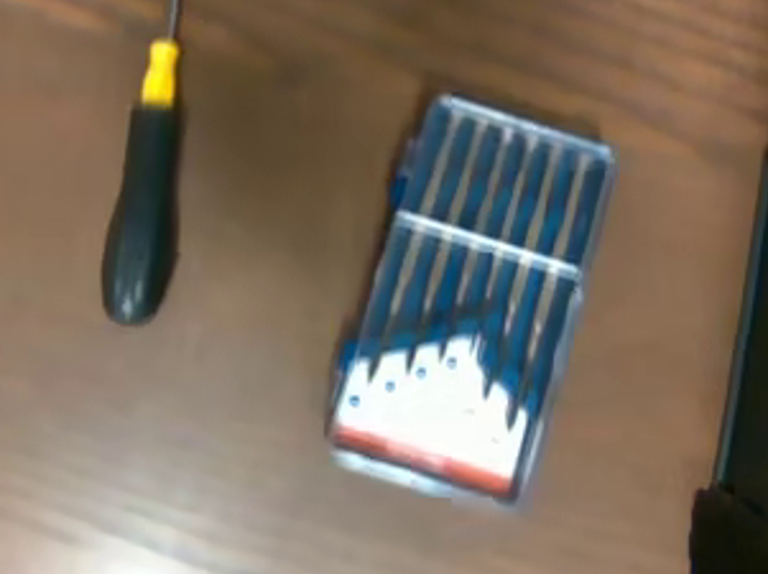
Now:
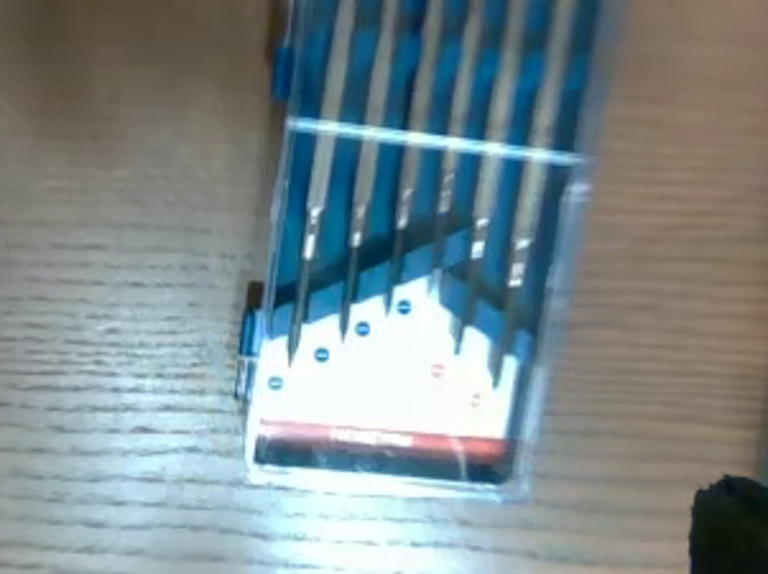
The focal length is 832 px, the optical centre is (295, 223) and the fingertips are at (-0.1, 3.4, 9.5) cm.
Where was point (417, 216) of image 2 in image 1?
[470, 297]
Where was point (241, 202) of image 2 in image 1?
[351, 274]
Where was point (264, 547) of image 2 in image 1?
[324, 532]
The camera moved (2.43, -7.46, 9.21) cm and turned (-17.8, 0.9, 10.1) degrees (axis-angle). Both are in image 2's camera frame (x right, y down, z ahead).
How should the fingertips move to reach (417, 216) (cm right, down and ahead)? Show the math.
In image 1: (470, 297)
Lens distortion: small
With the camera's turn undone = (470, 297) rotated by (17.8, -0.9, -10.1) degrees = (448, 5)
Parallax in y = 5 - 216 = -211 px
Pixels from centre = 5 - 223 = -218 px
Depth = (focal length * move down - pixels from centre * move ahead) / parallax = (832 * (-7.46) - (-218) * 9.21) / (-211) = (-6206.72 - (-2007.78)) / (-211) = -4198.94 / (-211) = 19.9 cm
Right of the camera = (x - centre x) * depth / focal length = (417 - 295) * 19.9 / 832 = 2.9 cm
Down from the camera = (y - centre y) * depth / focal length = (216 - 223) * 19.9 / 832 = -0.2 cm
From the fingertips = (right, down, depth) - fingertips = (2.9, -0.2, 19.9) - (-0.1, 3.4, 9.5) = (3.0, -3.6, 10.4) cm
Is that point where the fingertips would close? no
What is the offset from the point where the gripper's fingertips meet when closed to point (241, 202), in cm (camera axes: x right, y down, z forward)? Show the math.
In image 1: (351, 274)
Lens distortion: small
With the camera's turn undone = (351, 274) rotated by (17.8, -0.9, -10.1) degrees = (324, 3)
Parallax in y = 3 - 202 = -199 px
Pixels from centre = 3 - 223 = -220 px
Depth = (focal length * move down - pixels from centre * move ahead) / parallax = (832 * (-7.46) - (-220) * 9.21) / (-199) = (-6206.72 - (-2026.2)) / (-199) = -4180.52 / (-199) = 21.0 cm
Right of the camera = (x - centre x) * depth / focal length = (241 - 295) * 21.0 / 832 = -1.4 cm
Down from the camera = (y - centre y) * depth / focal length = (202 - 223) * 21.0 / 832 = -0.5 cm
From the fingertips = (right, down, depth) - fingertips = (-1.4, -0.5, 21.0) - (-0.1, 3.4, 9.5) = (-1.3, -3.9, 11.5) cm
Is that point where the fingertips would close? no
